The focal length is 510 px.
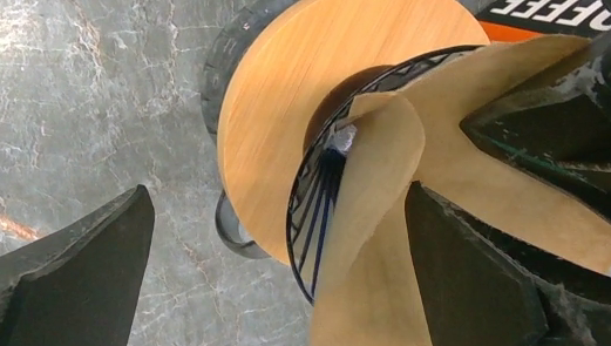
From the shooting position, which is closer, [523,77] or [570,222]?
[523,77]

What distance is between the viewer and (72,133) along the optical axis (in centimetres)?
25.5

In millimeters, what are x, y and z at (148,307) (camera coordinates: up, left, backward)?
(-83, 98, -315)

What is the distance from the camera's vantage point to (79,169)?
0.264 meters

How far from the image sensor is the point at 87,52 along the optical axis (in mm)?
242

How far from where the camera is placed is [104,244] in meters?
0.109

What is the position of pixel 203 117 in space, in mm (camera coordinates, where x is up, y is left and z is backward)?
(29, 53, -260)

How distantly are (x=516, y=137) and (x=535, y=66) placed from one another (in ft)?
0.076

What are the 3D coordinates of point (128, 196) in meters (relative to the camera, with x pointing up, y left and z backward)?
(-0.006, 0.047, -0.132)

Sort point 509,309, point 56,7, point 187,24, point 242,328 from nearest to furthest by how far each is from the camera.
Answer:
point 509,309
point 56,7
point 187,24
point 242,328

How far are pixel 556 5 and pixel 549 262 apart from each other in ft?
0.773

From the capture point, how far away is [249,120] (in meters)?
0.175

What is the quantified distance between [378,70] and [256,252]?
7.01 inches

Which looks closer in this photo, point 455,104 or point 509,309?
point 509,309

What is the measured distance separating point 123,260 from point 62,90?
159 millimetres

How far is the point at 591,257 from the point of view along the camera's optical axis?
0.164 metres

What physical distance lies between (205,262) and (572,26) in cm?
24.4

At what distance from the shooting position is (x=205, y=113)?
25.9cm

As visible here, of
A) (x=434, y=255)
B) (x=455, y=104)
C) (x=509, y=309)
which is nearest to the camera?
(x=509, y=309)

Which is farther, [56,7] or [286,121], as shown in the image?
[56,7]

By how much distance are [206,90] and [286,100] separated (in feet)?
0.297

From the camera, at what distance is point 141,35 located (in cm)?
24.9

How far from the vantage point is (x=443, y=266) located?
11.8cm
